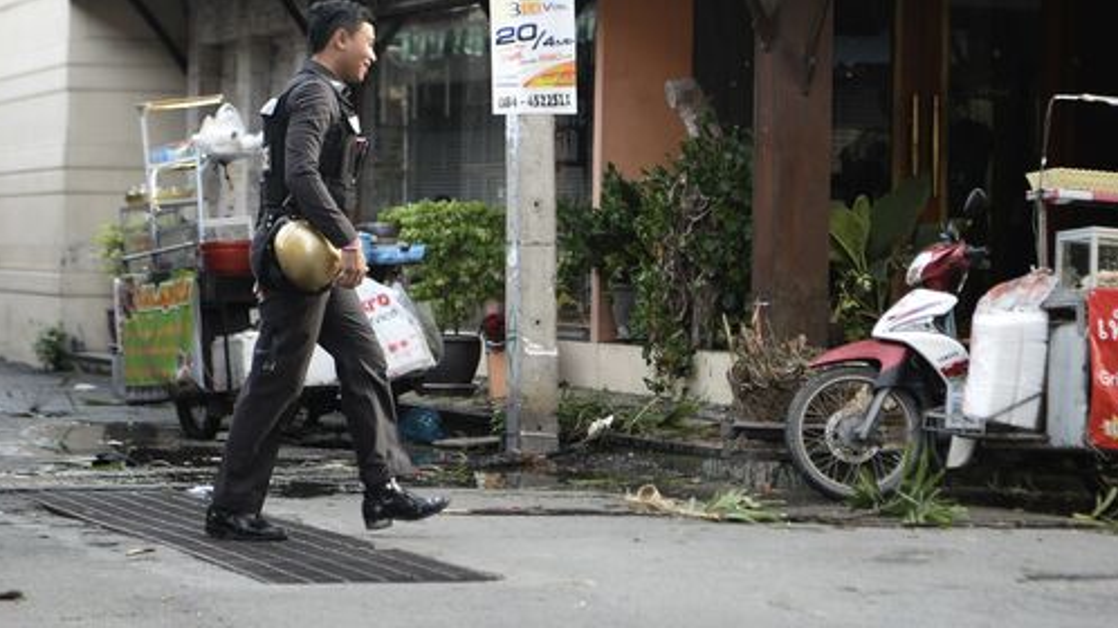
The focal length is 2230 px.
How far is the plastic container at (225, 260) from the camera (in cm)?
1304.7
